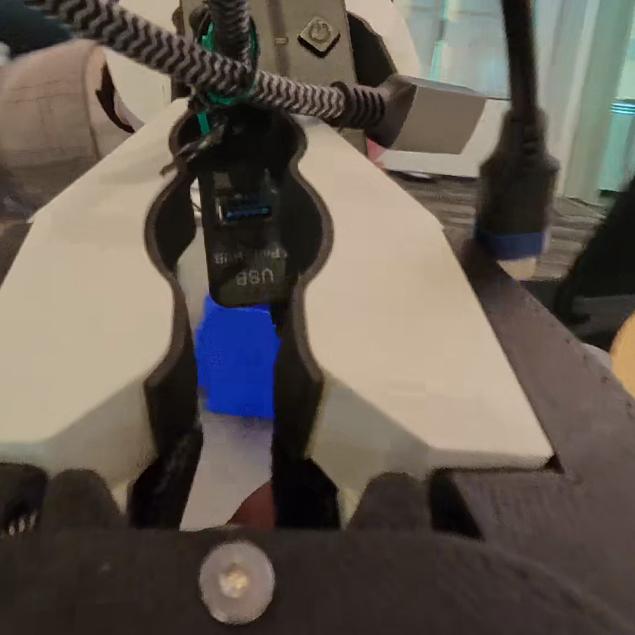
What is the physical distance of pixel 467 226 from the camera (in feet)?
14.222

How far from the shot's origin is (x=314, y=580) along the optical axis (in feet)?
0.188

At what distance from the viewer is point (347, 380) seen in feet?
0.248

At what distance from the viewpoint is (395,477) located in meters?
0.069

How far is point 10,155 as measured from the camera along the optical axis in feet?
1.059

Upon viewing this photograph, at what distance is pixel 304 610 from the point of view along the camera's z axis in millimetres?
56
